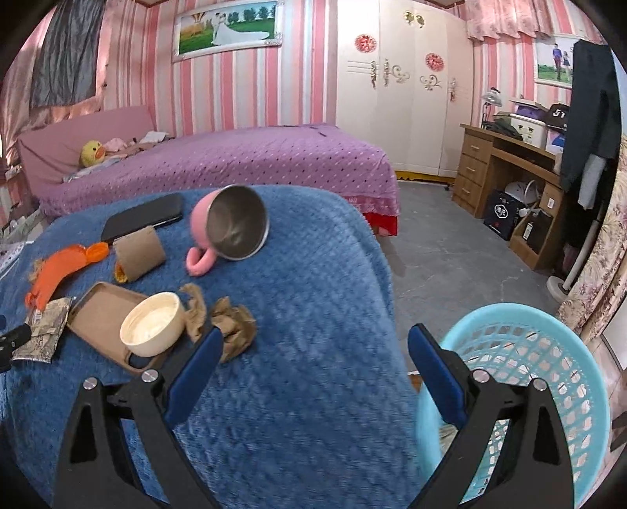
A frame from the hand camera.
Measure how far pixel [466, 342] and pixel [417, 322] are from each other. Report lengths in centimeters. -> Roughly 68 centimeters in a straight line.
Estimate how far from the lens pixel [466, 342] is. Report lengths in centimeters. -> The camera is 19 centimeters from pixel [466, 342].
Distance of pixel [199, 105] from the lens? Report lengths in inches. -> About 86 inches from the camera.
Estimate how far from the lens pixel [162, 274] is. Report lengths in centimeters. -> Around 23 centimeters.
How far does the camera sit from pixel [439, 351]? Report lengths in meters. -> That's 0.08 meters.
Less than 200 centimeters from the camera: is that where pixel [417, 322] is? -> yes
